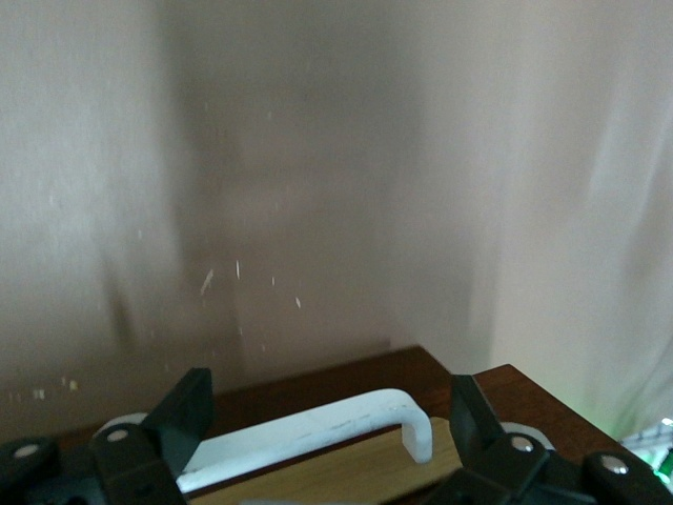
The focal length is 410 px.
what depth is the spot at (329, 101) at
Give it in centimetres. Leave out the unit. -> 26.0
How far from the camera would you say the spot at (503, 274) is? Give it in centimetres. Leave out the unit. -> 35.7
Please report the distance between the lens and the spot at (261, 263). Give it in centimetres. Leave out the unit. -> 27.7
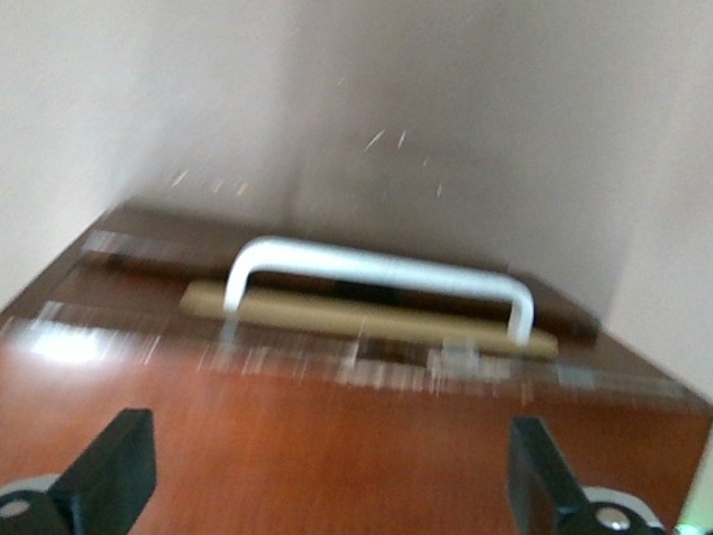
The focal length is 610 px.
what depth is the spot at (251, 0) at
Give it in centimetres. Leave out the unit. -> 40.4
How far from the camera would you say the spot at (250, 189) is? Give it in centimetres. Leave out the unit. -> 44.1
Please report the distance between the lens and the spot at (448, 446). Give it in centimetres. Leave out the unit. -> 28.5
